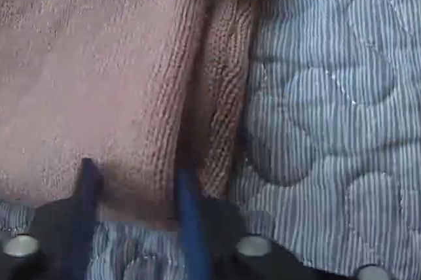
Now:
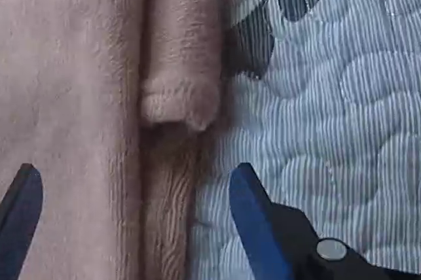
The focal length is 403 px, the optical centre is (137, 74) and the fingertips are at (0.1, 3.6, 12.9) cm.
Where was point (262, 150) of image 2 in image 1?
out of view
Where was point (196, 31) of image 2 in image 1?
out of view
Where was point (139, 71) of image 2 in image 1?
out of view
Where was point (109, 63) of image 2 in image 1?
out of view
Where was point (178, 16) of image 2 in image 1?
out of view
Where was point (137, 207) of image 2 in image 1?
[201, 23]
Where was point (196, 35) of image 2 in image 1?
out of view
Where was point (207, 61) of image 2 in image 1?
out of view
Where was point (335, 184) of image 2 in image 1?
[401, 18]
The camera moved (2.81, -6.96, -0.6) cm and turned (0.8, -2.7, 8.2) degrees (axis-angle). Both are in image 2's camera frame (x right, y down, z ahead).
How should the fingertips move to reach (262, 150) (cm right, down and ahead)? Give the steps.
In image 1: out of view, so can't triangulate
Estimated depth ≈ 14.0 cm
Right of the camera ≈ 4.6 cm
Down from the camera ≈ 2.8 cm
Offset = (right, down, depth) - fingertips = (4.6, 2.8, 14.0) - (0.1, 3.6, 12.9) = (4.5, -0.8, 1.1) cm
Between the fingers? maybe
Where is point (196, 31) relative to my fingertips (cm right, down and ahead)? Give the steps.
In image 1: out of view, so can't triangulate
Estimated depth ≈ 15.2 cm
Right of the camera = (x - centre x) × depth / focal length = (196 - 137) × 15.2 / 403 = 2.2 cm
Down from the camera = (y - centre y) × depth / focal length = (31 - 74) × 15.2 / 403 = -1.6 cm
Offset = (right, down, depth) - fingertips = (2.2, -1.6, 15.2) - (0.1, 3.6, 12.9) = (2.1, -5.2, 2.3) cm
Between the fingers? no
